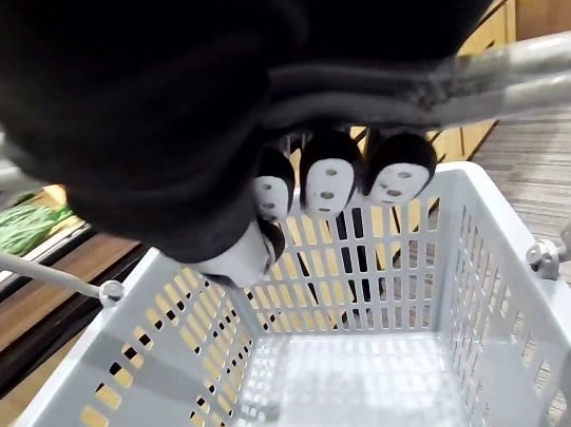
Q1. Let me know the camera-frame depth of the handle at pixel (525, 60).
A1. Its depth is about 2.8 inches.

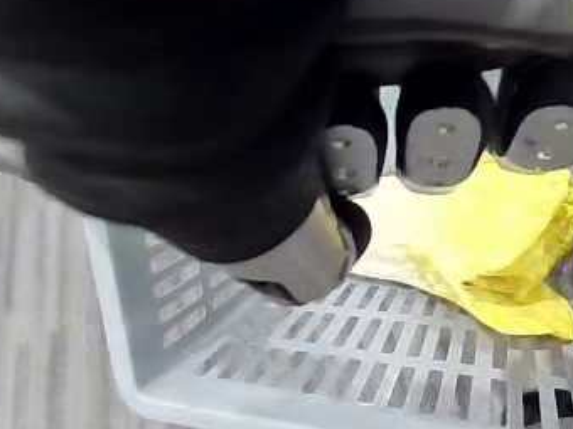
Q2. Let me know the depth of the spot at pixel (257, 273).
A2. Its depth is about 3.8 inches.

